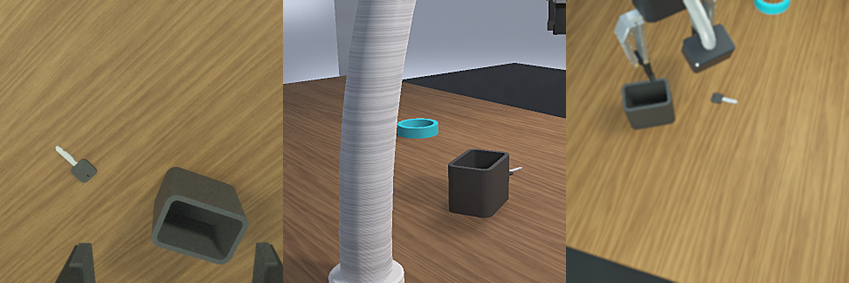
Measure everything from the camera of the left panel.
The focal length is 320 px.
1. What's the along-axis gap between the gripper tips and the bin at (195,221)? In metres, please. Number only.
0.262
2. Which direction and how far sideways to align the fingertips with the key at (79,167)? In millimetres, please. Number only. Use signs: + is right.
-126
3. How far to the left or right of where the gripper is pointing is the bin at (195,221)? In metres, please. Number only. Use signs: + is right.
+0.029
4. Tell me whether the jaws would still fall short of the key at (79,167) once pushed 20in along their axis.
No.
